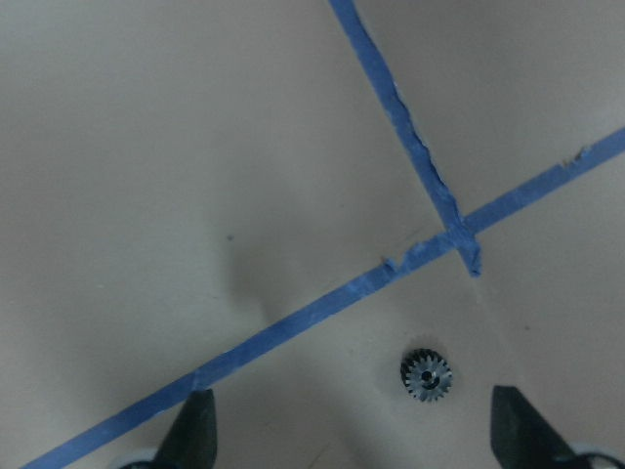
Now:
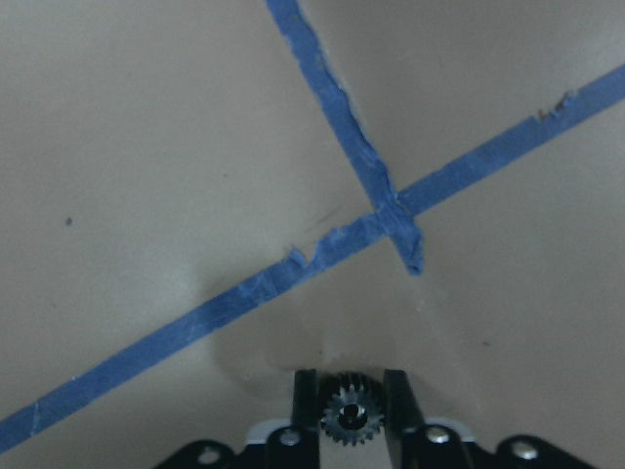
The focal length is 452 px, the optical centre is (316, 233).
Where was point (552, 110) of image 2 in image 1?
[572, 160]
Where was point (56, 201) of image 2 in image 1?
[221, 222]
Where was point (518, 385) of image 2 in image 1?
[550, 360]
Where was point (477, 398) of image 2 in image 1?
[519, 370]
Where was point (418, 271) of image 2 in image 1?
[477, 274]
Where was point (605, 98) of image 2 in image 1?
[610, 151]
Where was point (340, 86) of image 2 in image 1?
[424, 144]
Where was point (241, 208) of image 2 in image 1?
[351, 228]
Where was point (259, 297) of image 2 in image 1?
[362, 292]
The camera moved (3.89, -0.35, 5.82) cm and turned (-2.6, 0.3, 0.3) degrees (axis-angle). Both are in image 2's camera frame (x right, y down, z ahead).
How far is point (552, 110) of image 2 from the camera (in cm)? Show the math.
Same point in image 1: (572, 160)
Lens distortion: small
With the camera's turn undone = (572, 160) rotated by (2.6, -0.3, -0.3) degrees = (571, 138)
Disparity in y = 138 - 110 = 28 px
Pixels from centre = 138 - 233 = -95 px
Depth = (focal length × move down - pixels from centre × move ahead) / disparity = (452 × (-0.35) - (-95) × 5.82) / 28 = (-158.2 - (-552.9)) / 28 = 394.7 / 28 = 14.1 cm
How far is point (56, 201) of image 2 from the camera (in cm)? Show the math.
Same point in image 1: (221, 222)
Lens distortion: small
With the camera's turn undone = (221, 222) rotated by (2.6, -0.3, -0.3) degrees = (218, 202)
Disparity in x = 218 - 56 = 162 px
Pixels from centre = 218 - 316 = -98 px
Depth = (focal length × move right - pixels from centre × move ahead) / disparity = (452 × 3.89 - (-98) × 5.82) / 162 = (1758.28 - (-570.36)) / 162 = 2328.64 / 162 = 14.4 cm
